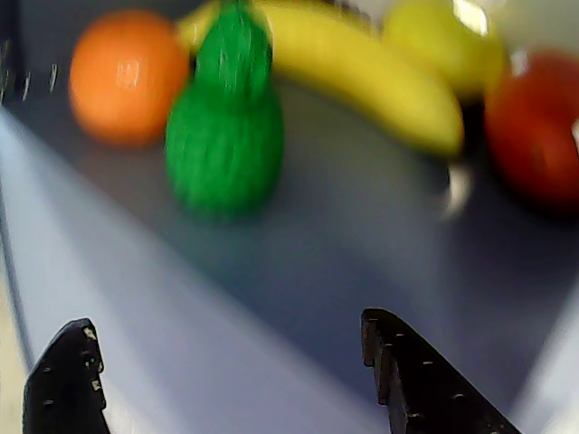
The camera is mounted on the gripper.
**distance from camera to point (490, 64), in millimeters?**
291 mm.

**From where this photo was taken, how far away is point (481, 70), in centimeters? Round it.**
29 cm.

